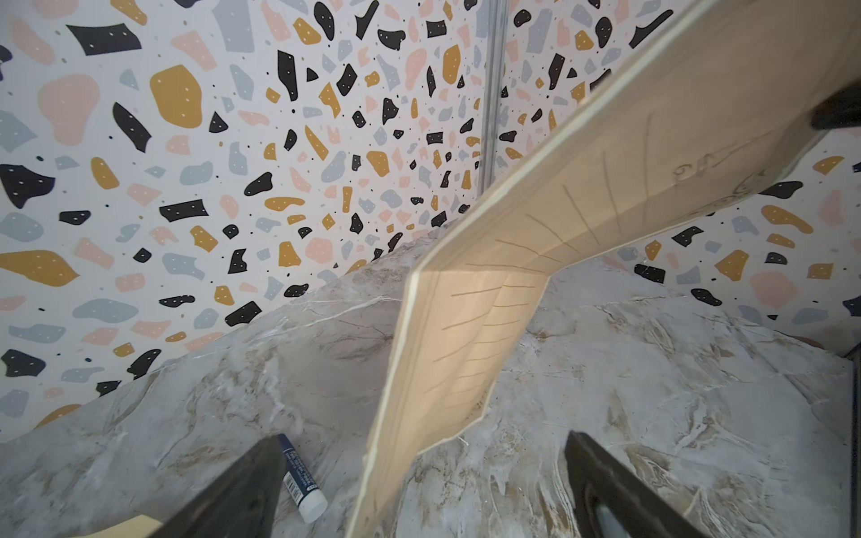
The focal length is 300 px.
Looking through the wrist camera, do I go up or down to face the glue stick located at (x=301, y=484) head-on?

Pointing the TCP at the glue stick located at (x=301, y=484) means moving it in the image down.

Report the distance the glue stick located at (x=301, y=484) lies ahead of the fingertips along the gripper's heading. (Unit: centimetres) A rough figure will do.

The forward distance from the fingertips along the approach axis to the glue stick located at (x=301, y=484) is 14 cm.

Is the glue stick located at (x=301, y=484) leftward or rightward of the gripper?

To bring the tool in line with the glue stick located at (x=301, y=484), nudge it left.

